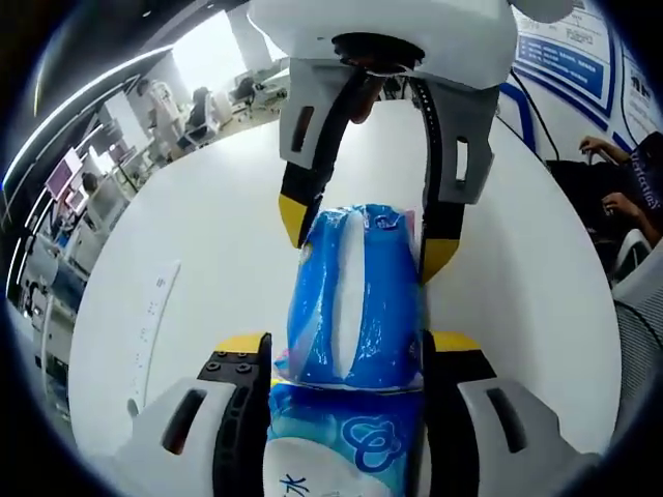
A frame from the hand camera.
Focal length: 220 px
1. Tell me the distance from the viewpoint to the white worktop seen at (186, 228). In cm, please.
That's 29.9 centimetres.
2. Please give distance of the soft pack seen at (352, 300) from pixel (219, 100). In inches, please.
It comes to 181.6 inches.
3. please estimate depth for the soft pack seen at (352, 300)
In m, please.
That's 0.118 metres.
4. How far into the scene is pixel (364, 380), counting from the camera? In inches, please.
Its depth is about 3.6 inches.
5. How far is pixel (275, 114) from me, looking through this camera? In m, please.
I'd estimate 2.989 metres.
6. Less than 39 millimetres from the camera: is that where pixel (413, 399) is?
Nope.
